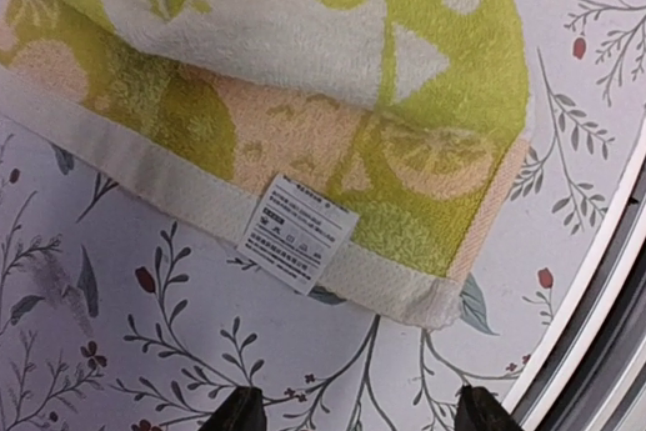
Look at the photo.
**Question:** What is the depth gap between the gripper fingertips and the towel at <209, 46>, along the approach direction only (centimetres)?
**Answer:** 5.5 cm

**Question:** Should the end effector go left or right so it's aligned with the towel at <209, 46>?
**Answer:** left

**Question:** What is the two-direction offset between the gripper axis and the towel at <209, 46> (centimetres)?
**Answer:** left by 4.3 cm, then up by 7.6 cm

